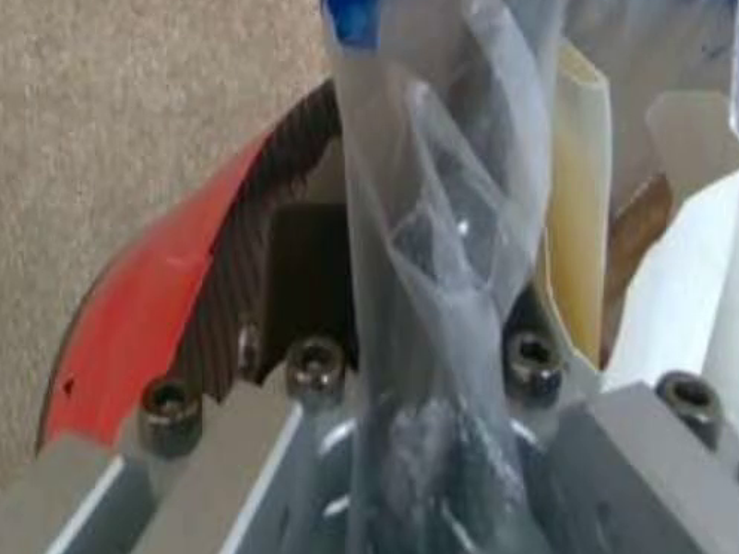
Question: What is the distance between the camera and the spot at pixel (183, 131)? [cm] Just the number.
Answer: 46.9

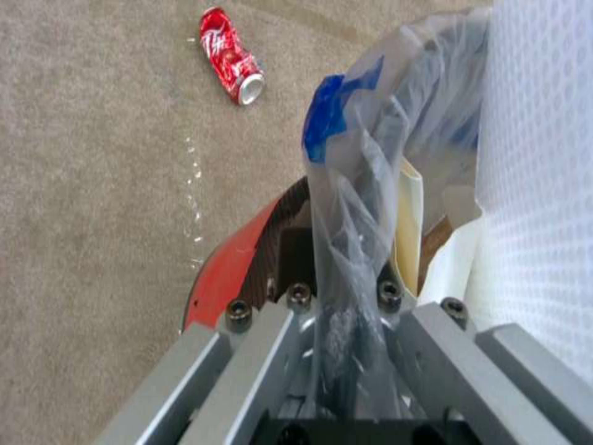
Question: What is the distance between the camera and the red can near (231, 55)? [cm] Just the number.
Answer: 52.3

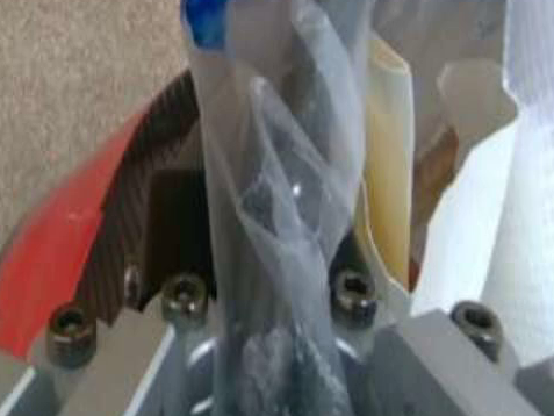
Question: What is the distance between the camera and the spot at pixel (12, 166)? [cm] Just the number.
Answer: 40.8

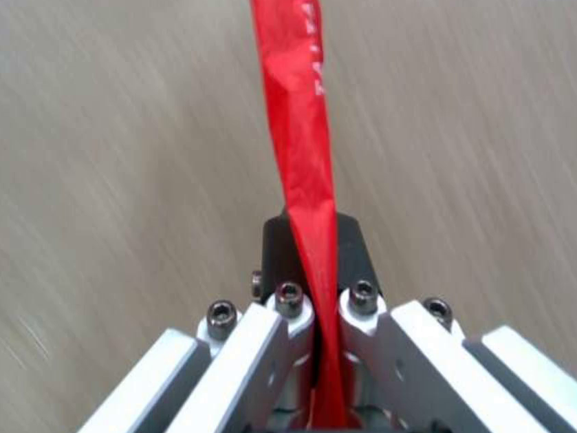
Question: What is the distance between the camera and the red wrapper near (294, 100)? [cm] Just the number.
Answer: 10.8

